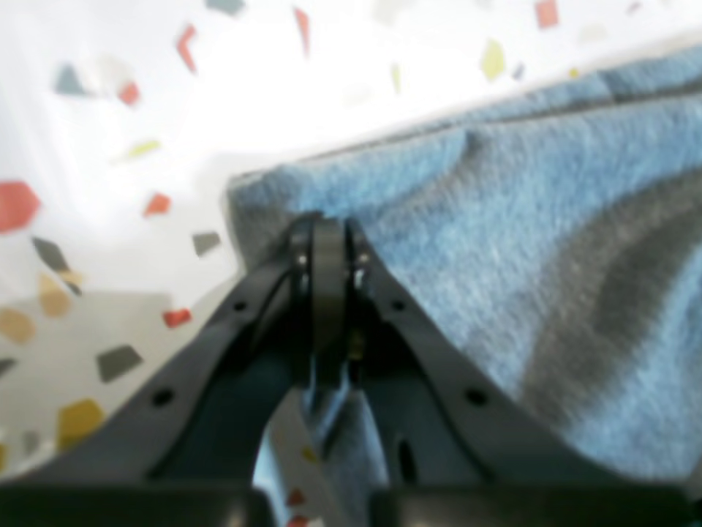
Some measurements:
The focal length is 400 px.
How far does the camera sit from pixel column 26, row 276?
roughly 9.0 cm

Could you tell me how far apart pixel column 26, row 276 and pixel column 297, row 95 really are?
roughly 8.1 cm

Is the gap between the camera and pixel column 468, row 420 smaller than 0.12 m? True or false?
true

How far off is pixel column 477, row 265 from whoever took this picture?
roughly 13.1 cm

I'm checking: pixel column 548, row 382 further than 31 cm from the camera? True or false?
false

